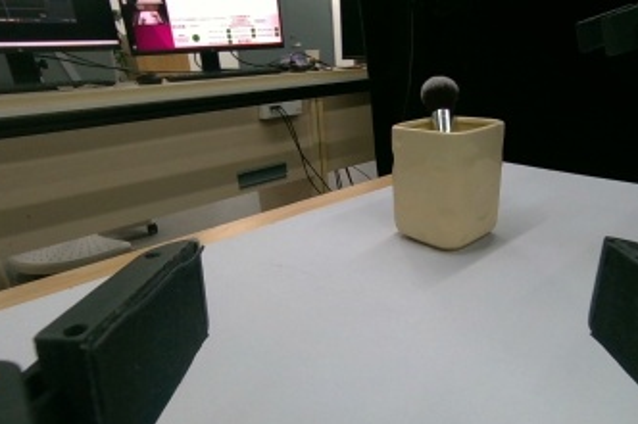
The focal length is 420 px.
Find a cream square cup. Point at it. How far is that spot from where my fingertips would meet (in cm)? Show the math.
Where the fingertips would meet: pixel (387, 258), depth: about 11.4 cm
Cream square cup: pixel (446, 169), depth: about 34.9 cm
Forward = object depth - fingertip depth = 34.9 - 11.4 = 23.5 cm
Right of the fingertips: about 6.9 cm
Down from the fingertips: about -5.8 cm
Total distance = sqrt(forward^2 + right^2 + down^2) = sqrt(23.5^2 + 6.9^2 + (-5.8)^2) = 25.2 cm
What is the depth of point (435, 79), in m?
0.409
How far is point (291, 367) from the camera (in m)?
0.252
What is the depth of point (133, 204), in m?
1.356
